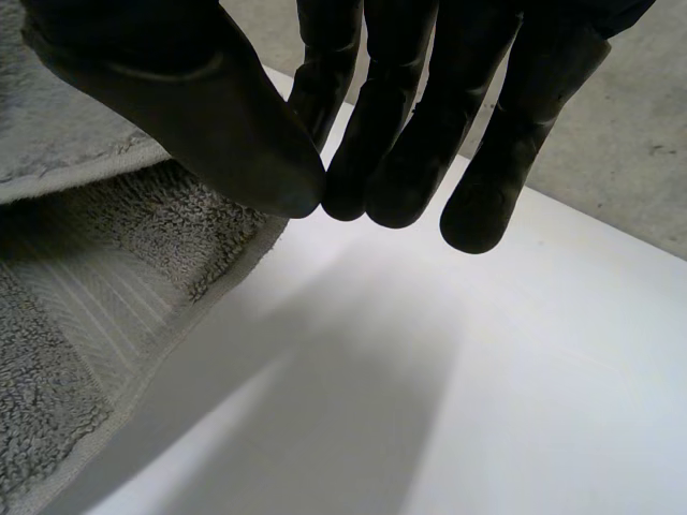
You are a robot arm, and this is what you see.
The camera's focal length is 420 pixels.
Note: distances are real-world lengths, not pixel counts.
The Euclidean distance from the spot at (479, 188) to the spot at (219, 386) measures 13.4cm.
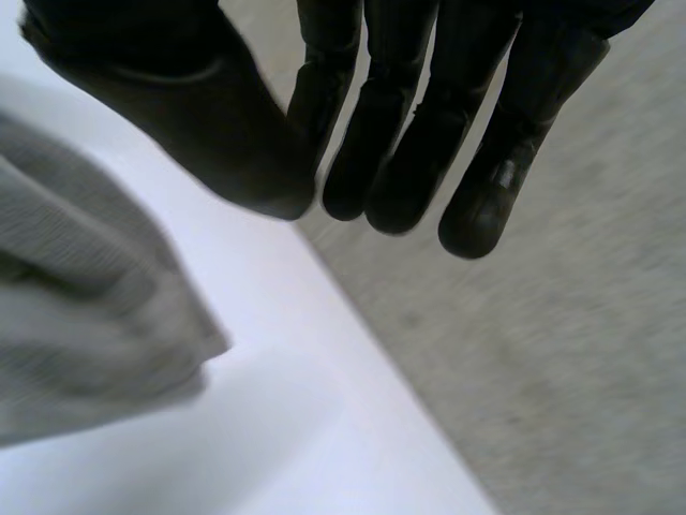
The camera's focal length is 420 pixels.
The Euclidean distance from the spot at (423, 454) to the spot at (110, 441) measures 41.2cm.
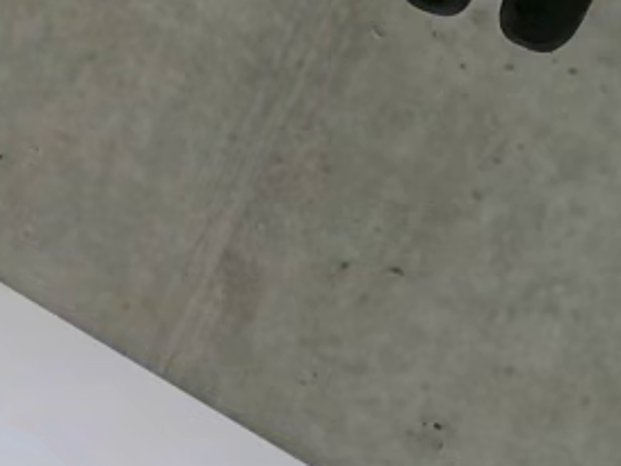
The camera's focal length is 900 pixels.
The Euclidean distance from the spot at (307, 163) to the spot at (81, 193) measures 19.5cm.
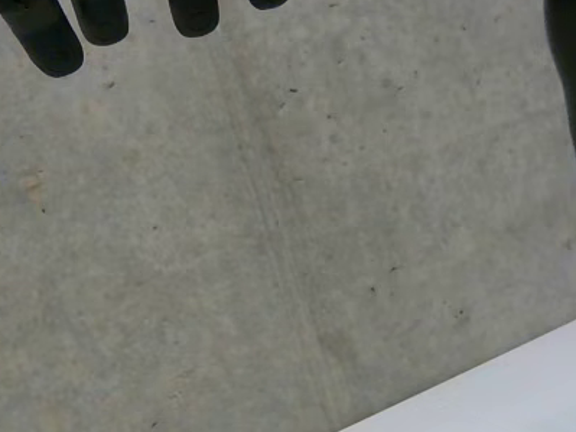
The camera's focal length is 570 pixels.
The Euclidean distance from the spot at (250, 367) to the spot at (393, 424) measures 18.7cm.
